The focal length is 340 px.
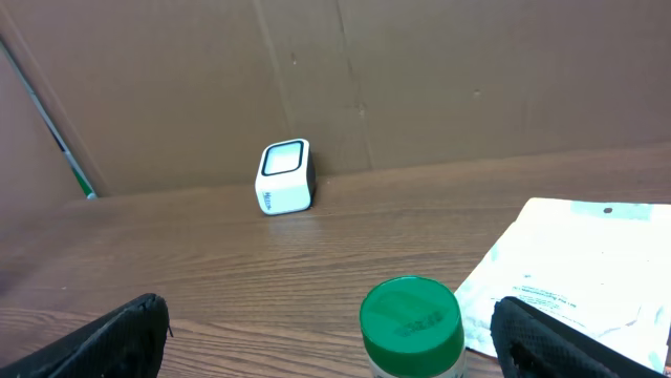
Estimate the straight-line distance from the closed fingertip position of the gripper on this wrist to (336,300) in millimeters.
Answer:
279

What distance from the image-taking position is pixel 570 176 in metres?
0.466

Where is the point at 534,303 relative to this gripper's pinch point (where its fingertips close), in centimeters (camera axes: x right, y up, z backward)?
(15.9, -5.6, -17.0)

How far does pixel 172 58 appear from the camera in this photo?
27.00 inches

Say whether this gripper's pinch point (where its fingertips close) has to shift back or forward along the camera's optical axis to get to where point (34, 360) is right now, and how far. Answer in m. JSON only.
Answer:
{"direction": "back", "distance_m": 0.036}

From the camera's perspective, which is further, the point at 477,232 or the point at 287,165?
the point at 287,165

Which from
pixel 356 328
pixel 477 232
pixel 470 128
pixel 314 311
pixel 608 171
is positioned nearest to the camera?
pixel 356 328

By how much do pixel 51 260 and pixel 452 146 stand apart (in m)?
0.765

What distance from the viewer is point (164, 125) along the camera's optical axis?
2.558 ft

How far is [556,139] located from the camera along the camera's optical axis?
54.2 cm

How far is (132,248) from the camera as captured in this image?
594 millimetres

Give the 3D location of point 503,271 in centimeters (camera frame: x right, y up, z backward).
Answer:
(15.8, -7.7, -31.1)

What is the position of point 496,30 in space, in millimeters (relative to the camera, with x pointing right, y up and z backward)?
(241, 230, -496)

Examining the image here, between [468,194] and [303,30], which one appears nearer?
[468,194]

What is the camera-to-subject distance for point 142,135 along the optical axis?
0.821 meters

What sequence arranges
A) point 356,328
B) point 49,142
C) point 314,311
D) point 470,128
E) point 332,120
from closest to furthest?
point 356,328, point 314,311, point 470,128, point 332,120, point 49,142

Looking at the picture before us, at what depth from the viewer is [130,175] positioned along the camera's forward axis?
90.6cm

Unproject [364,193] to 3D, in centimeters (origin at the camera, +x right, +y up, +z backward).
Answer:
(5.3, -1.0, -56.9)

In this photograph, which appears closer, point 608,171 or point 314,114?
point 608,171

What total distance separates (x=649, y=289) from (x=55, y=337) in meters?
0.615

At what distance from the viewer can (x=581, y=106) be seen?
0.510 metres

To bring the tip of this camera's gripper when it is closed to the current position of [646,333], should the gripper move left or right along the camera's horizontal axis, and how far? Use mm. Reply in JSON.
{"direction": "right", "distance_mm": 209}

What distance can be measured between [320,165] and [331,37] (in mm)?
244

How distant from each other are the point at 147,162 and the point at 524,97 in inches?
33.13

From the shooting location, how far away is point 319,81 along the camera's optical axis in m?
0.613

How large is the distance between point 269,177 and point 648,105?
0.573 meters

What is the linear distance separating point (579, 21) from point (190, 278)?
0.640m
